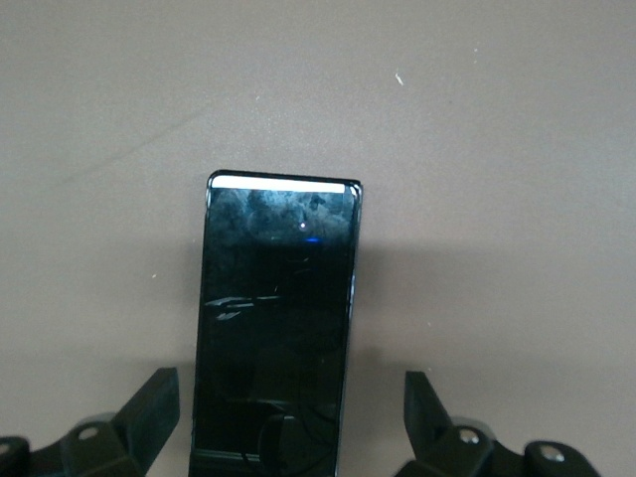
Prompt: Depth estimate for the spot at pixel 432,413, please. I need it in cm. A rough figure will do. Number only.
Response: 12

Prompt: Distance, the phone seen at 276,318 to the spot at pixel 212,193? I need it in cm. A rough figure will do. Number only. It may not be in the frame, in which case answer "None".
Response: 6

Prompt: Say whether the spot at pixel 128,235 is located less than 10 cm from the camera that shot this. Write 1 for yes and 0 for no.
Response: 0

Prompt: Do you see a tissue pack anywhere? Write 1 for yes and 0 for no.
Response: 0

